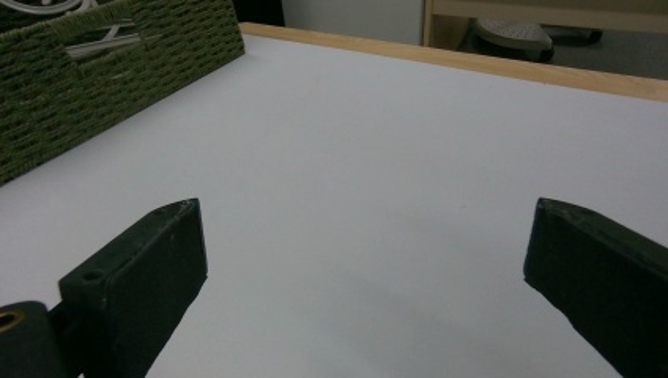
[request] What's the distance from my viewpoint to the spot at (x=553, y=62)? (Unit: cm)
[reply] About 162.9 cm
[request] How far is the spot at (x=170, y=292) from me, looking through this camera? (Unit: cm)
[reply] About 7.5 cm
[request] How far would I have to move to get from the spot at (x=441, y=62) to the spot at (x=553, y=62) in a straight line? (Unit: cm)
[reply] About 153.0 cm
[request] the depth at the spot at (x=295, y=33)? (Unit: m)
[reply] About 0.610 m
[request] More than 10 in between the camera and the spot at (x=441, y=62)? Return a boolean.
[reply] True
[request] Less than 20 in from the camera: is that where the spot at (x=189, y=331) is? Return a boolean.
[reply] True
